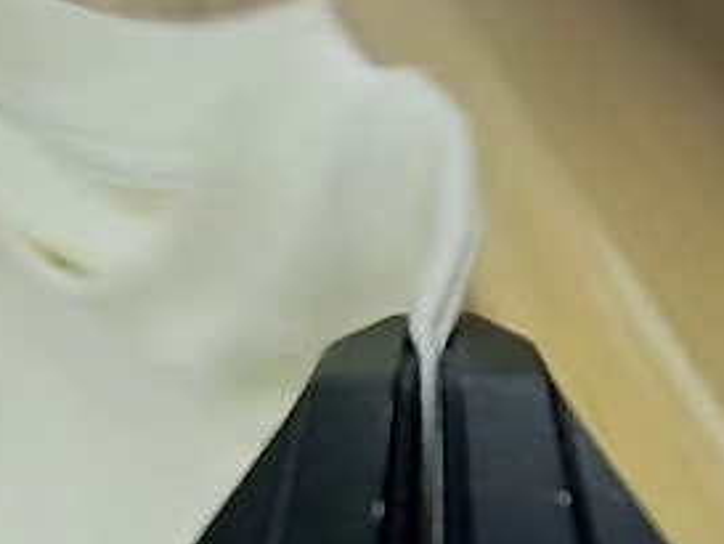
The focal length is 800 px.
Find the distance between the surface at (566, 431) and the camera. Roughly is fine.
Roughly 70 millimeters.
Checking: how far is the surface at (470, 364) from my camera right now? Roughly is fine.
Roughly 79 millimeters.
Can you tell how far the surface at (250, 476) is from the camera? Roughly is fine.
Roughly 71 millimeters.
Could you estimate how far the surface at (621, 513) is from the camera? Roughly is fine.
Roughly 64 millimeters.
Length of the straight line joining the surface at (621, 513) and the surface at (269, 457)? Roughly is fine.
Roughly 30 millimeters.
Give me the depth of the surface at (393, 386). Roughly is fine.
Roughly 76 millimeters.
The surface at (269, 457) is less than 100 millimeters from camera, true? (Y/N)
Y.
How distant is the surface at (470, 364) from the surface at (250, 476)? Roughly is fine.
Roughly 23 millimeters.
